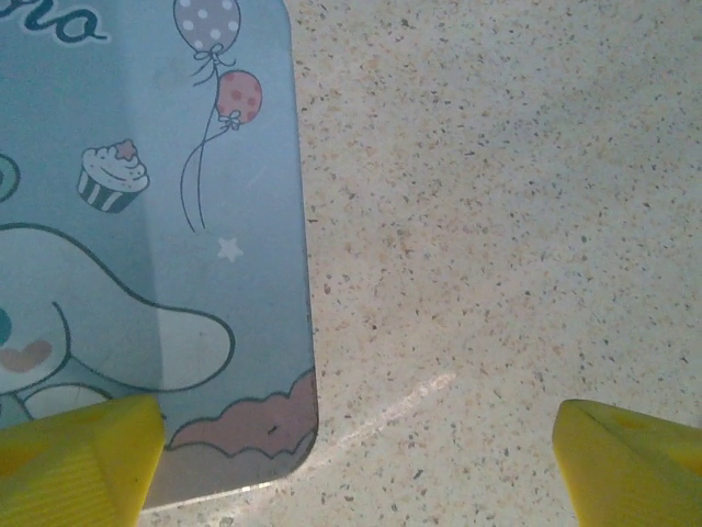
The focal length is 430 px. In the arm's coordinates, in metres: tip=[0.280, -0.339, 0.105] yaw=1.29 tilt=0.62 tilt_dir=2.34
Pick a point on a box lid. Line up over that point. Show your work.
Box lid: pixel (142, 219)
Where the gripper would land: (334, 399)
Error right in the image ≈ -0.046 m
Error up in the image ≈ 0.044 m
Image right, in the arm's axes = (cos(yaw), sin(yaw)) = (cos(1.29), sin(1.29)) = (0.277, 0.961)
Image up, in the arm's axes = (-sin(yaw), cos(yaw)) = (-0.961, 0.277)
Move = error right · image right + error up · image up = -0.046 · (0.277, 0.961) + 0.044 · (-0.961, 0.277) = (-0.055, -0.032) m
Goal = tip + move = (0.280, -0.339) + (-0.055, -0.032) = (0.225, -0.371) m
Length of the move = √((-0.055)² + (-0.032)²) = 0.064 m
Lined up before the move (within 0.02 m)? 0.064 ≥ 0.02, so no
